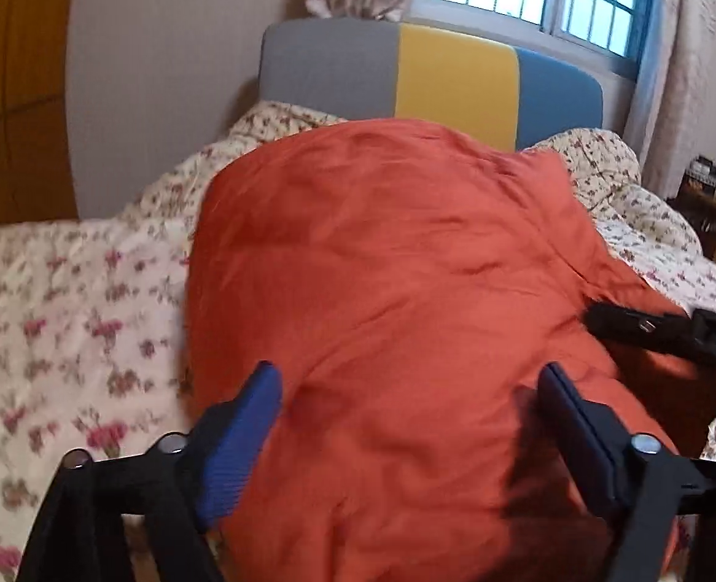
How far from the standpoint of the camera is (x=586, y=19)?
1.19 meters

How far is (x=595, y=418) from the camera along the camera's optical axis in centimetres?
7.7

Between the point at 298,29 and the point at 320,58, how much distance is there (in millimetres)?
119

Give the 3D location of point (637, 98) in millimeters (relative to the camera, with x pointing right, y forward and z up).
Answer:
(1147, 1105, 803)

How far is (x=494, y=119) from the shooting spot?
0.98 metres

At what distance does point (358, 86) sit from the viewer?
36.41 inches

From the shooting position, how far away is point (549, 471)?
0.09 meters

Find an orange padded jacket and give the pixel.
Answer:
(386, 276)

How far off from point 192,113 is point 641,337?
1.49 m

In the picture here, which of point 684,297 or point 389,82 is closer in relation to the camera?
point 684,297

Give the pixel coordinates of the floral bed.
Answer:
[42, 325]

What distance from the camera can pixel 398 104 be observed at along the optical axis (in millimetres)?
946

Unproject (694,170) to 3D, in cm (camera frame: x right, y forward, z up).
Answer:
(166.0, 125.3, 58.4)

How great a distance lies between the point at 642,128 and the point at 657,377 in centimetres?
156.3

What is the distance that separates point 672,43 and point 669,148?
466 mm

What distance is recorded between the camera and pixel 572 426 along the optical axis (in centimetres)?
8.1

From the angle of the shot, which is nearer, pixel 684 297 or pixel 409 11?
pixel 684 297

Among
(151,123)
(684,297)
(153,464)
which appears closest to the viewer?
(153,464)

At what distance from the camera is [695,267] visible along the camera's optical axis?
1.583 ft
